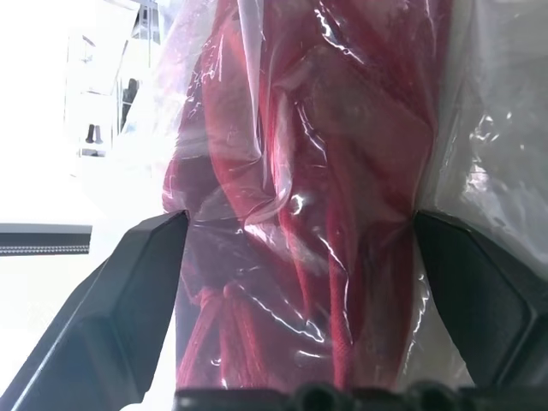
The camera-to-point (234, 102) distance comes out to 0.114 metres.
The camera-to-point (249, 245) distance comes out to 0.105 metres.
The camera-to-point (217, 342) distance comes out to 0.105 metres.
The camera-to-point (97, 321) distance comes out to 0.058 metres.
